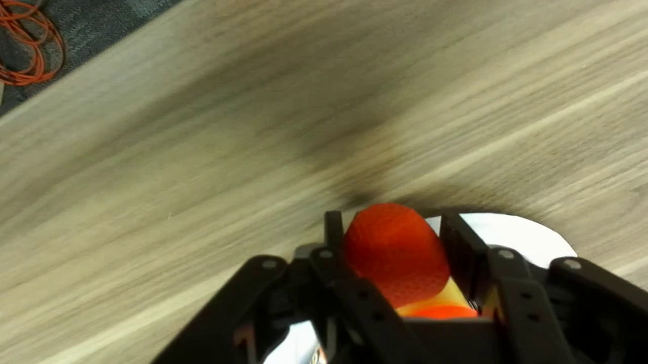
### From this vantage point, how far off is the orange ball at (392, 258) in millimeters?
The depth is 147 mm.

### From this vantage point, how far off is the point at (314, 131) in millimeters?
The depth is 175 mm.

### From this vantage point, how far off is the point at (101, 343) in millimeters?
The depth is 231 mm.

